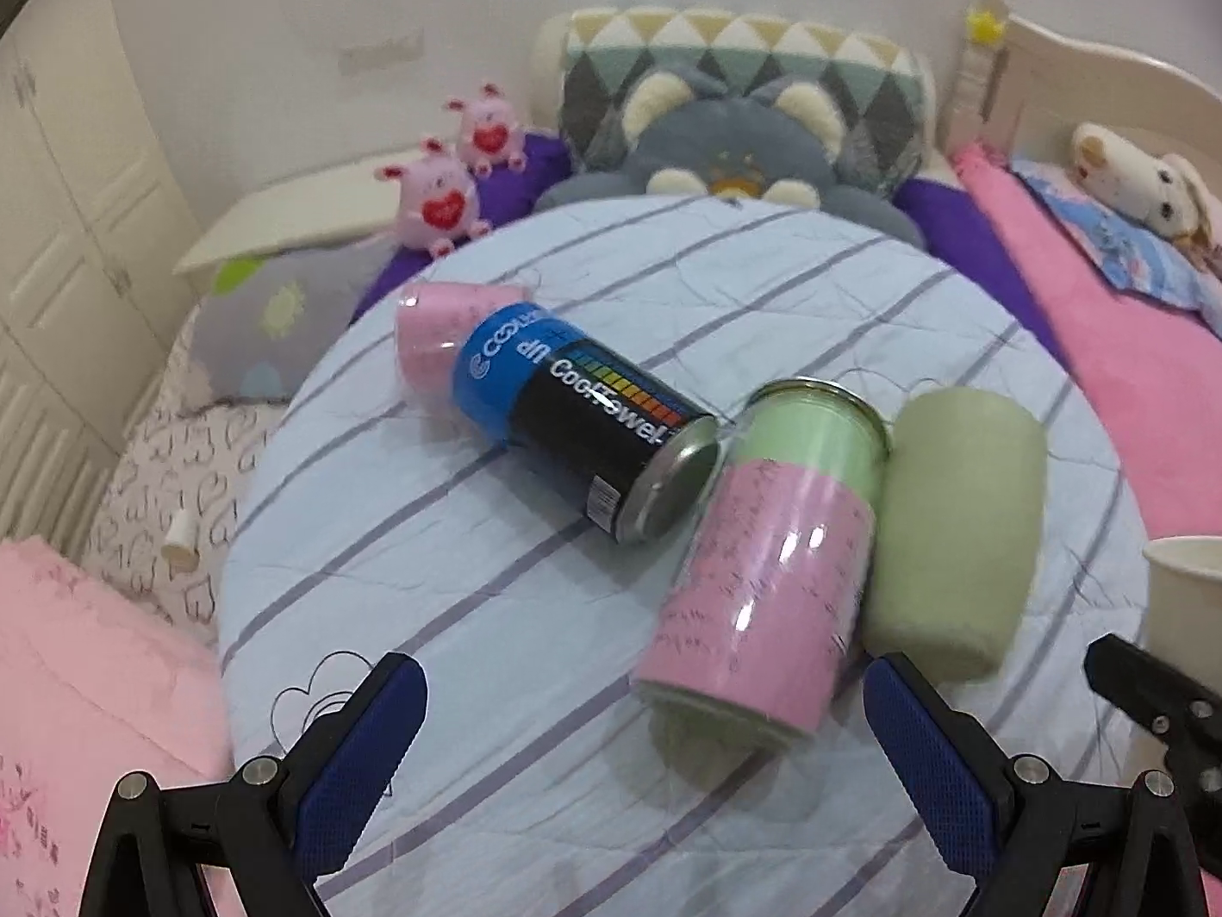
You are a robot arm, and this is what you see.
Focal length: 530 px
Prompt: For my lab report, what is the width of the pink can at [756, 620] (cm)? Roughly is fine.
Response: 6 cm

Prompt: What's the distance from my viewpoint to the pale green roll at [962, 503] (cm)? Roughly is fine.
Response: 17 cm

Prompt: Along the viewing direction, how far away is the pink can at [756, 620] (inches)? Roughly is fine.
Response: 6 in

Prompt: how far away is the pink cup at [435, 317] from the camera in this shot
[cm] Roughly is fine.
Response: 23 cm

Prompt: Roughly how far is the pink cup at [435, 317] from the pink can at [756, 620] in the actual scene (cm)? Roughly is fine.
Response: 19 cm

